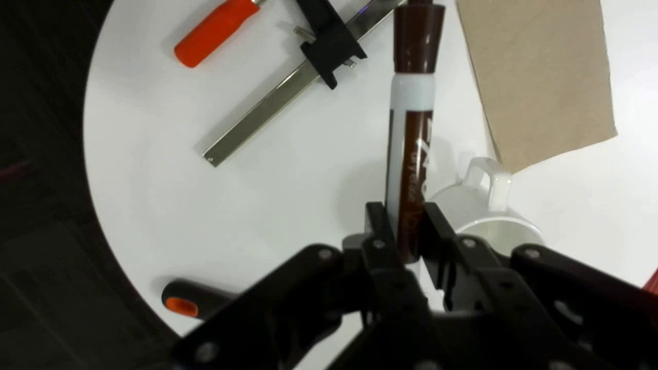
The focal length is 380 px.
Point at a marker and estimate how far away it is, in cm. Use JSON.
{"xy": [419, 17], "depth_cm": 12.7}
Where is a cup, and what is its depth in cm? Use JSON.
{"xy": [471, 203], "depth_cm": 31.3}
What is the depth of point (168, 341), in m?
1.435
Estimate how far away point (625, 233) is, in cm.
38.7
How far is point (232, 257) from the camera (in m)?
0.402
